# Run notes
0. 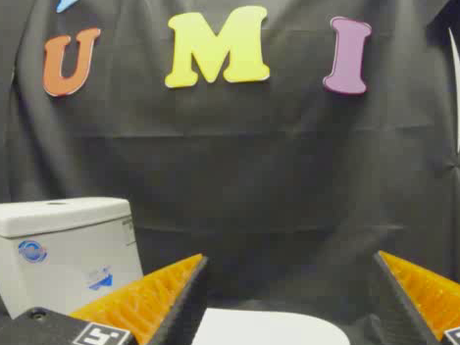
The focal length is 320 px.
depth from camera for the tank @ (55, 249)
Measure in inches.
19.7 in
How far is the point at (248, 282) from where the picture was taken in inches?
47.1 in
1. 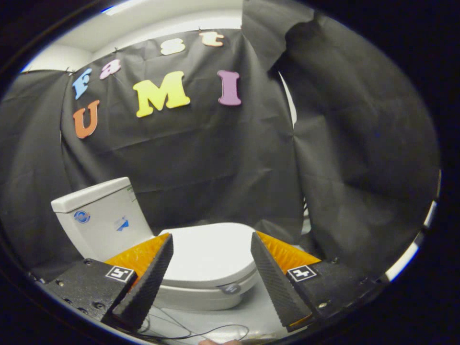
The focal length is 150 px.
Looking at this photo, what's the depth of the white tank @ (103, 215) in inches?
14.3 in
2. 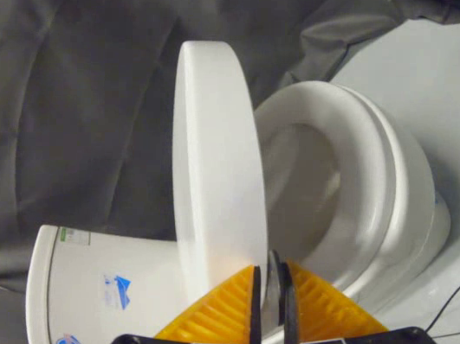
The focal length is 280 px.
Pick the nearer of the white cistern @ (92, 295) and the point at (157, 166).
the white cistern @ (92, 295)
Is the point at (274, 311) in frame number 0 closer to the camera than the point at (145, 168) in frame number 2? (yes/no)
no
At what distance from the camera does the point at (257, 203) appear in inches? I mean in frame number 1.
45.7 in
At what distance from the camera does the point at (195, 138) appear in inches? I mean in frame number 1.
39.2 in
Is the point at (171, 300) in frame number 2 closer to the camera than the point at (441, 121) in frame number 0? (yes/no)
yes
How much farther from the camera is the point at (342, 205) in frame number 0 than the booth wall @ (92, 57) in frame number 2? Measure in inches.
13.5 in
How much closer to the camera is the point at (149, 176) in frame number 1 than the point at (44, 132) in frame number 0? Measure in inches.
8.5 in
